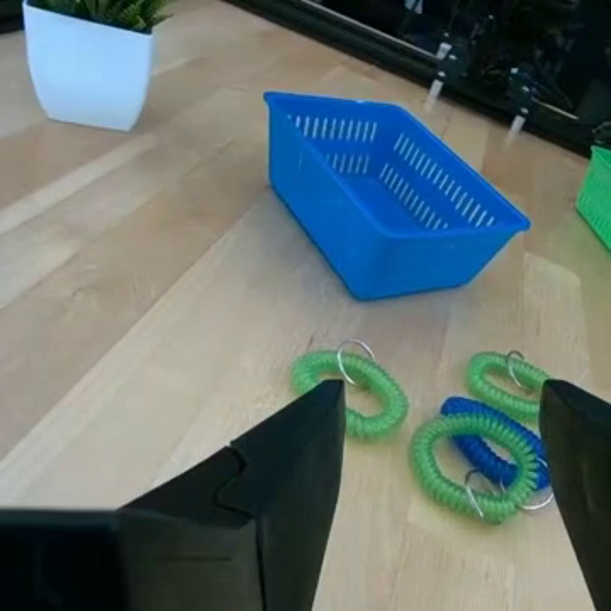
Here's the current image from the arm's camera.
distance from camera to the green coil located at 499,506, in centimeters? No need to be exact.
24 centimeters
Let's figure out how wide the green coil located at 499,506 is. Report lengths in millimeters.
59 millimeters
